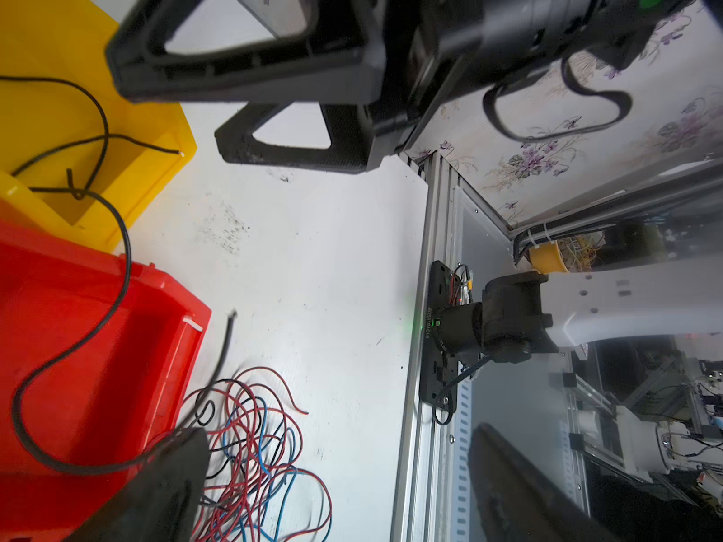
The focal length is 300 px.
Input: Who's closer to the camera, the spot at column 359, row 211 or the spot at column 246, row 506?
Output: spot at column 246, row 506
Input: Between the spot at column 400, row 328 and the spot at column 499, row 381, which is at greater depth?
Output: spot at column 499, row 381
Input: the depth at the spot at column 20, row 54, in m? Number only.
Output: 0.198
Input: How far off is the spot at column 159, row 478 from whoever took this picture, in m? Number only.
Output: 0.070
Input: What's the camera's distance to the spot at column 102, row 428, in m? Number only.
Output: 0.188
